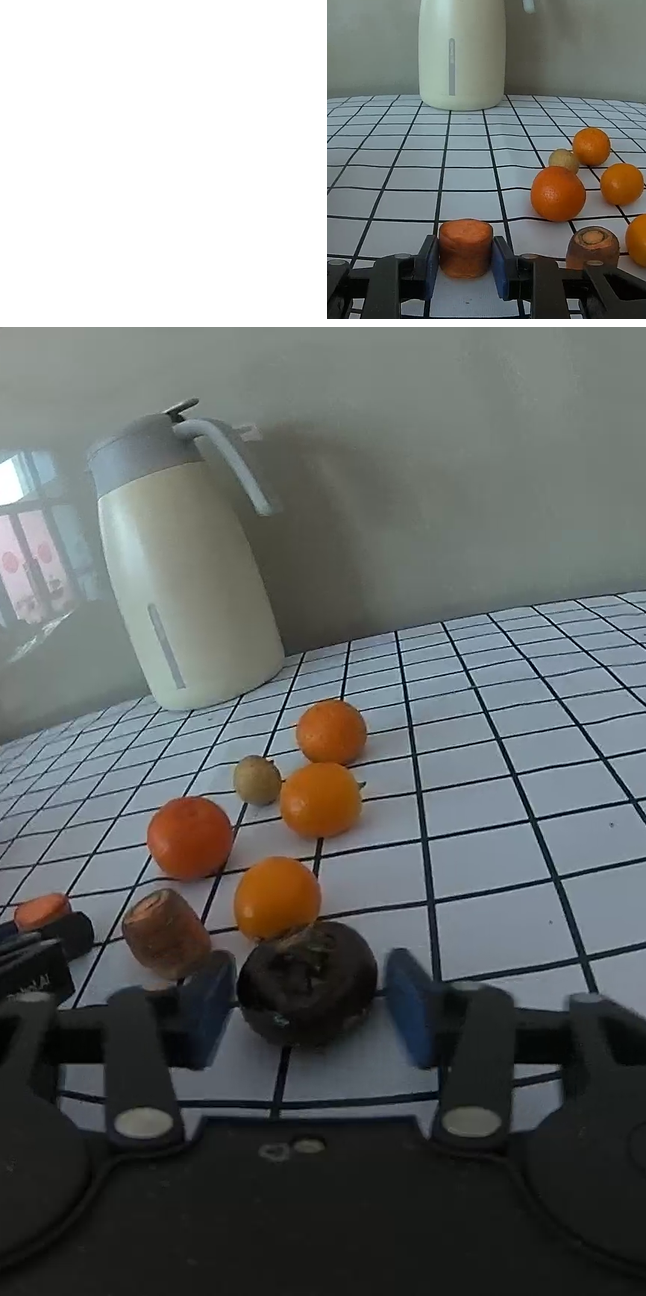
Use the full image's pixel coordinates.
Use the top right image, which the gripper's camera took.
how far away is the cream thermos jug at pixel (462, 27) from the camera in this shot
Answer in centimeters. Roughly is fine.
approx. 38 centimeters
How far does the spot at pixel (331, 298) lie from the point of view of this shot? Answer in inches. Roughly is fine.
approx. 3 inches
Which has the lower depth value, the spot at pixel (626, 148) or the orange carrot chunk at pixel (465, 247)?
the orange carrot chunk at pixel (465, 247)
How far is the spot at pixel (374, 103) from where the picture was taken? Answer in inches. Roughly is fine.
approx. 18 inches
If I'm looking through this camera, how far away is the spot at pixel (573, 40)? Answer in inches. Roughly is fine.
approx. 21 inches
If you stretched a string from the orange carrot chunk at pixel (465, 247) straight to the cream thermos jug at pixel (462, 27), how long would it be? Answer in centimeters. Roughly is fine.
approx. 33 centimeters
